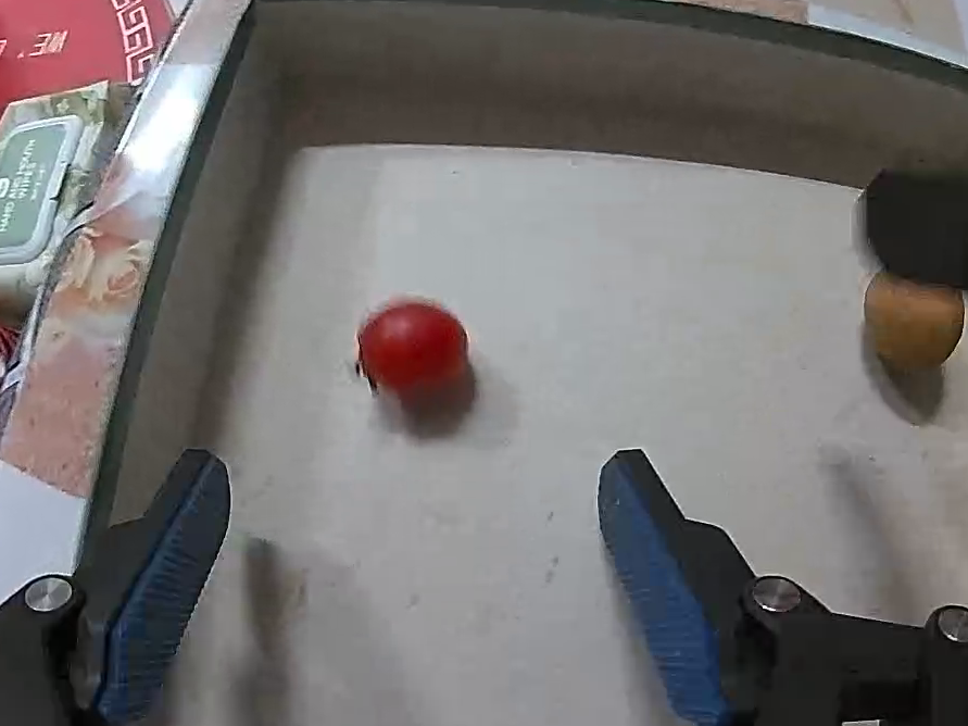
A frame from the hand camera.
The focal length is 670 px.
Moving the center of a region of interest from the small red tomato at column 409, row 345 over to the brown round fruit at column 909, row 320, is the horizontal move to the left or right? Answer: Right
If a crop mistakenly cut the brown round fruit at column 909, row 320 out of the photo, which half was removed, right or left? Answer: Right
